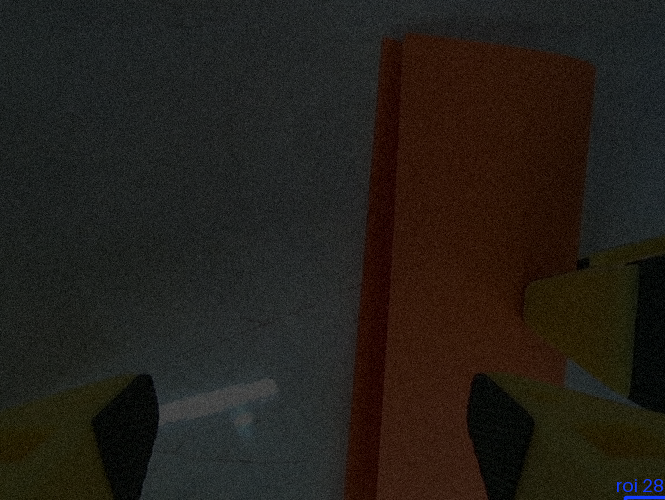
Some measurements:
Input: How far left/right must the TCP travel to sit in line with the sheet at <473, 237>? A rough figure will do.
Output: 6 cm right, more or less.
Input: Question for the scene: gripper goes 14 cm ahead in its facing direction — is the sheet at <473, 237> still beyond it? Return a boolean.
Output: false
